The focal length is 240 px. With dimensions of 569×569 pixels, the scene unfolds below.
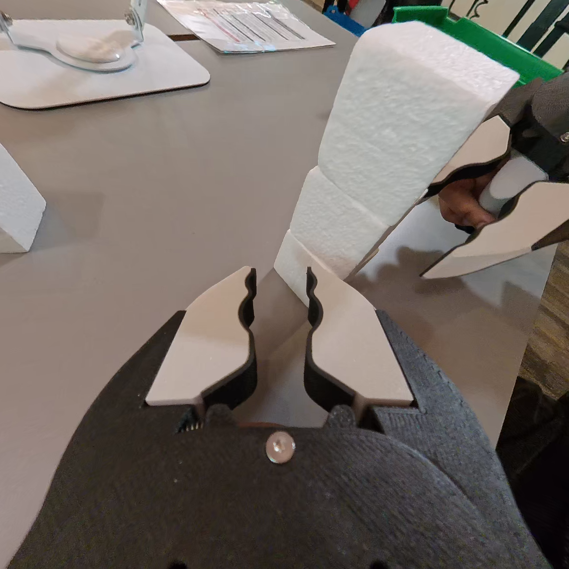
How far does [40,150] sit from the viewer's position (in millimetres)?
203

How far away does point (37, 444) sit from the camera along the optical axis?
118mm

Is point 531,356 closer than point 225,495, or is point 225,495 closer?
point 225,495

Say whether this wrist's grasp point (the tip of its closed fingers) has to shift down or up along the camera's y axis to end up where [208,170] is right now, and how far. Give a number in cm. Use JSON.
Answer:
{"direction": "up", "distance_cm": 10.4}

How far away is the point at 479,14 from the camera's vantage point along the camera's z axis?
134.18 inches

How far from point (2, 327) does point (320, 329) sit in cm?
18.4

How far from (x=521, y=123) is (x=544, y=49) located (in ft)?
8.67

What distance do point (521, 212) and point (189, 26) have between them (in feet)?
1.73

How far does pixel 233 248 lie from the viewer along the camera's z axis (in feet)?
0.66

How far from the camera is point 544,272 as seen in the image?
283mm

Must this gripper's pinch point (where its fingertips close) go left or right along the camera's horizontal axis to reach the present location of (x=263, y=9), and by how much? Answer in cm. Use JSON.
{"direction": "left", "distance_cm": 4.2}

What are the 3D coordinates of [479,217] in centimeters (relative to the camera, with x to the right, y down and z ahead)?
(16.2, -5.5, 19.8)

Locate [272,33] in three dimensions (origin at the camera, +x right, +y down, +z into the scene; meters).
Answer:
(-0.022, -0.469, 0.447)

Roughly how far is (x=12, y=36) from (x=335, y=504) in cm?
47.1

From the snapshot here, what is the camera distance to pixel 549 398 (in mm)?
266

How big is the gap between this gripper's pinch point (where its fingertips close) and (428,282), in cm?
16.8

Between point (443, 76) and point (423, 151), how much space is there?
0.76 inches

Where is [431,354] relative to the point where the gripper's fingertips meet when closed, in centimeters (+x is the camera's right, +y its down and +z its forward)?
(12.2, 6.7, 5.1)

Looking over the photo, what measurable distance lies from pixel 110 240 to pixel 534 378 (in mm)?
1637

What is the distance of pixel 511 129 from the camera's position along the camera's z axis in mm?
157

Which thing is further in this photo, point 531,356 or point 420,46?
point 531,356

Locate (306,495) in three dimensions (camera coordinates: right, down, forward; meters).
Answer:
(0.004, 0.038, 0.043)

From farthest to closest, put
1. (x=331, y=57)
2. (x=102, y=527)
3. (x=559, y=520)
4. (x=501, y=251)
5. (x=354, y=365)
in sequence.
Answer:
(x=331, y=57)
(x=559, y=520)
(x=501, y=251)
(x=354, y=365)
(x=102, y=527)

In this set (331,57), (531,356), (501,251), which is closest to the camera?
(501,251)

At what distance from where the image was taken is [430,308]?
0.22 m

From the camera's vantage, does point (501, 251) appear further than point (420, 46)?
Yes

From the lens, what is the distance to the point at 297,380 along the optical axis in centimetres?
16.2
